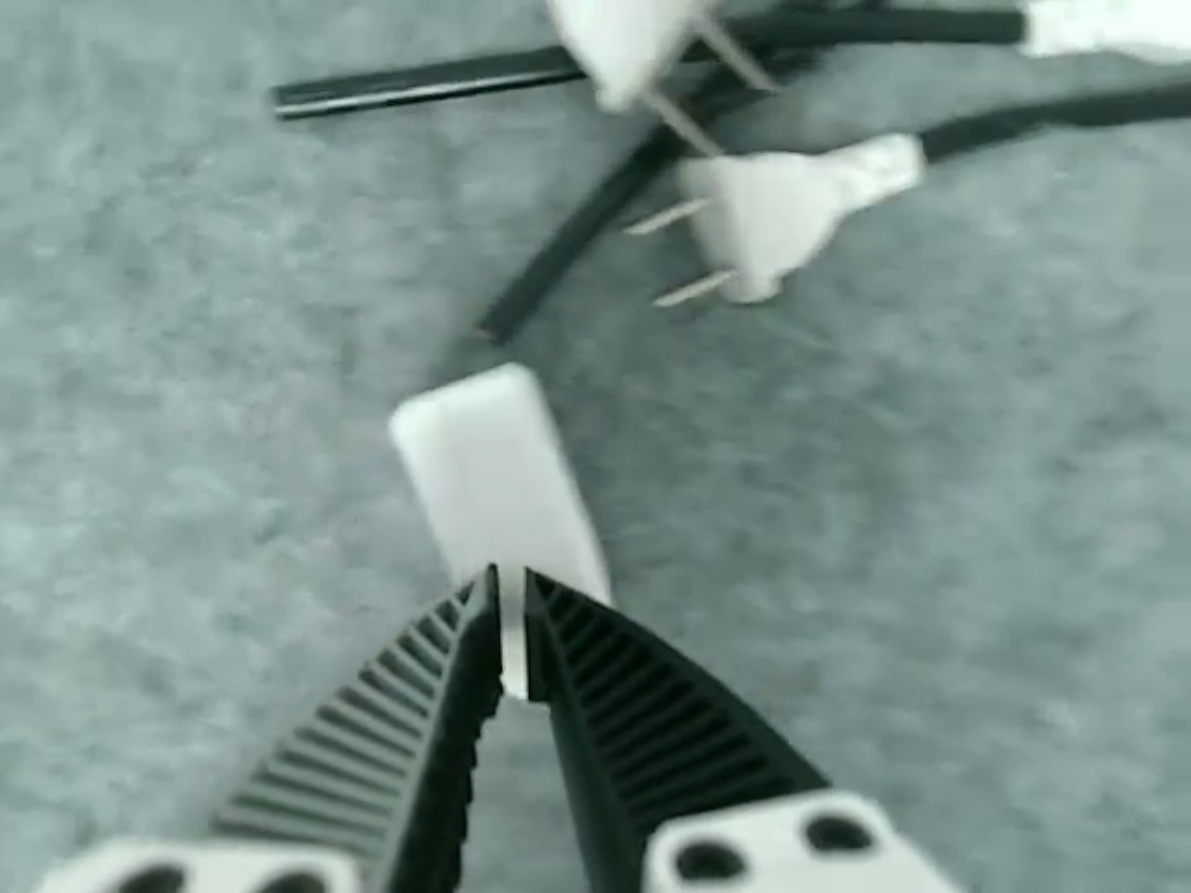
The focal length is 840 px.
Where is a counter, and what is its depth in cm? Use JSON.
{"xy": [968, 560], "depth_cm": 14.3}
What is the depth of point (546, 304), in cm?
13.1
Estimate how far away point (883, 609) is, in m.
0.145
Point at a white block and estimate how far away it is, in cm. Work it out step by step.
Pixel: (488, 467)
Edges: (444, 558), (581, 500)
Apparent size = √((581 - 444)² + (558 - 500)²) = 149 px
True size ≈ 2.4 cm
Depth = focal length × true size / apparent size = 840 × 2.4 / 149 = 13.5 cm
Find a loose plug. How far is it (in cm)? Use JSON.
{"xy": [773, 207], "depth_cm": 12.4}
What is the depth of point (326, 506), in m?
0.137
